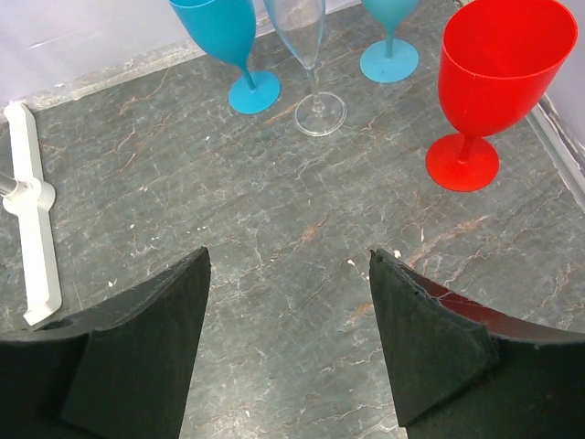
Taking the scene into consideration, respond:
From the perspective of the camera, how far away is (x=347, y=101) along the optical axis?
45.3cm

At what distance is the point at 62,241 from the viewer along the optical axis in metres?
0.462

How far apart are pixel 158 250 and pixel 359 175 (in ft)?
0.833

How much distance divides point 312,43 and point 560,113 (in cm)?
28.5

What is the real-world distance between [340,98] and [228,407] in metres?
0.378

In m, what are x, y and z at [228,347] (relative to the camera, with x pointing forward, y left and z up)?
(0.365, 0.065, -0.129)

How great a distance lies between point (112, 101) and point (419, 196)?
0.473m

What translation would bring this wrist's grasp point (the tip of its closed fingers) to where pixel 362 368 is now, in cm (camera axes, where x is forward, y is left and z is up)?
(18.2, -6.7, -12.1)

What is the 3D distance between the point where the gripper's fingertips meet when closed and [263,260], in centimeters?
24.8

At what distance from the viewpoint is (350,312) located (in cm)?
35.3

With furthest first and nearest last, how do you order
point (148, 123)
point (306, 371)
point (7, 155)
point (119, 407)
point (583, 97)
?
point (7, 155) → point (148, 123) → point (583, 97) → point (306, 371) → point (119, 407)

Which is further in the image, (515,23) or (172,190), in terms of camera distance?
(172,190)

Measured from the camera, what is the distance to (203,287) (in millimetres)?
138

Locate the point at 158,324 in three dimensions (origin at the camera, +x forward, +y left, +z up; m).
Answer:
(0.092, 0.035, -0.027)

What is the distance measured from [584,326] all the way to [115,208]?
0.522 meters

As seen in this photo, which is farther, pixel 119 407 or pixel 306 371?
pixel 306 371

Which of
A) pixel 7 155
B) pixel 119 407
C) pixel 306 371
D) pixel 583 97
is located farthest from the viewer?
pixel 7 155

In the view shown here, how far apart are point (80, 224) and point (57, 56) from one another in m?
0.251

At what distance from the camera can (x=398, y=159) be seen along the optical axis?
1.335 feet

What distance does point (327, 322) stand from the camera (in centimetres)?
35.4

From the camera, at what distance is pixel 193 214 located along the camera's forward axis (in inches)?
17.16

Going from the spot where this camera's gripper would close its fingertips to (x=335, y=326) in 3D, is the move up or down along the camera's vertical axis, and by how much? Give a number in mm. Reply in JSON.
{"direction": "down", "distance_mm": 87}

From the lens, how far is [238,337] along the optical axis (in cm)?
36.7

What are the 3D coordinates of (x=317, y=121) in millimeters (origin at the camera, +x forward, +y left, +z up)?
(452, -32, 126)

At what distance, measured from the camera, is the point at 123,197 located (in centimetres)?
47.0

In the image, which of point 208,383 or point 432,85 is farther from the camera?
point 432,85

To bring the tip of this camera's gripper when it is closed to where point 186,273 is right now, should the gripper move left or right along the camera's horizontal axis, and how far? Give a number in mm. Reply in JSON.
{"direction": "left", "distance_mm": 32}
